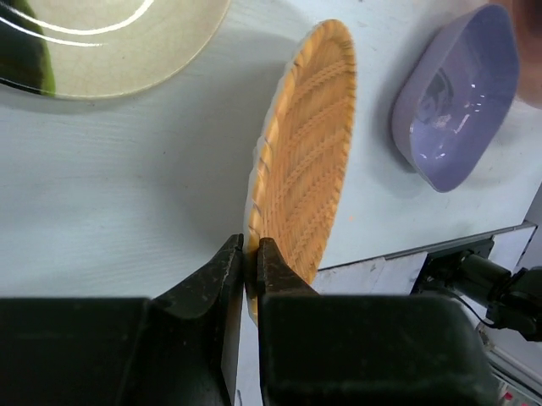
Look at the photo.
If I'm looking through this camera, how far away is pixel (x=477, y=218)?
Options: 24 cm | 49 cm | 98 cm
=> 49 cm
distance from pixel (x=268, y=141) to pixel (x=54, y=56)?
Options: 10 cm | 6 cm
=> 10 cm
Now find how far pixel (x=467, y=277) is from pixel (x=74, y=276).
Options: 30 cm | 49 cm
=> 49 cm
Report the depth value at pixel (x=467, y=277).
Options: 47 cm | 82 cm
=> 47 cm
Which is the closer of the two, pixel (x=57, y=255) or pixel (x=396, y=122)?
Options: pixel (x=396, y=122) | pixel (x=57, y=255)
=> pixel (x=57, y=255)
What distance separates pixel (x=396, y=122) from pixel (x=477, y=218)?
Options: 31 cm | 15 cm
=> 31 cm
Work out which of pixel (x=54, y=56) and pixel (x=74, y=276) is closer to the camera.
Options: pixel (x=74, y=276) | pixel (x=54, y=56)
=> pixel (x=54, y=56)
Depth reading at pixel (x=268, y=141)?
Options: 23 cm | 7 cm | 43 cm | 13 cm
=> 13 cm
